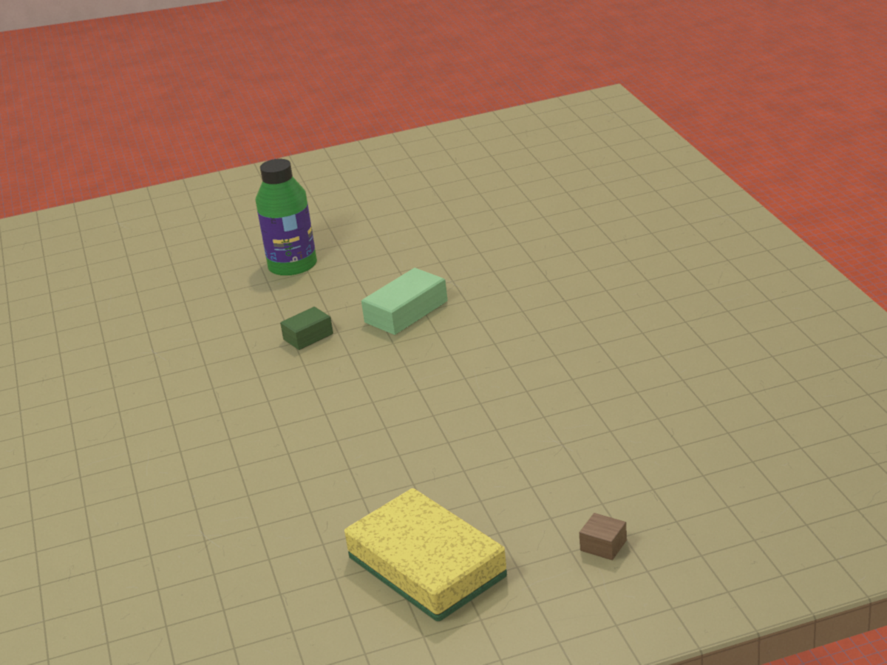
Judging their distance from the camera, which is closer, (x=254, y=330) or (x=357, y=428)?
(x=357, y=428)

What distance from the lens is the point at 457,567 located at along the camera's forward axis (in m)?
1.02

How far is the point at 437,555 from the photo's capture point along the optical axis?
1.03 meters

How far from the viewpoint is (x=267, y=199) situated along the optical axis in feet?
4.66

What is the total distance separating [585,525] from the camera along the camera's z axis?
105.9cm

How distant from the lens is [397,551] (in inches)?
40.97

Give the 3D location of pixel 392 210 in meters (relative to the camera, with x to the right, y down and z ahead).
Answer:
(-0.053, -0.129, 1.556)

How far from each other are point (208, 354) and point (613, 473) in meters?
0.41

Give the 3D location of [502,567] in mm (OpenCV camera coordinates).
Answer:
(41, 165, 1039)

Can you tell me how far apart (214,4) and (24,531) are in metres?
3.35

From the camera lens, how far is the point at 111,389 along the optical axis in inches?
51.59

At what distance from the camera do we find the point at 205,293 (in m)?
1.44

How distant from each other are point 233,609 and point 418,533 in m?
0.14

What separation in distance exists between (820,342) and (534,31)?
2.71 m

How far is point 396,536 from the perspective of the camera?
105.5cm

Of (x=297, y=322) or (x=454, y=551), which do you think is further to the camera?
(x=297, y=322)

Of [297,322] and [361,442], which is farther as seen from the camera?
[297,322]
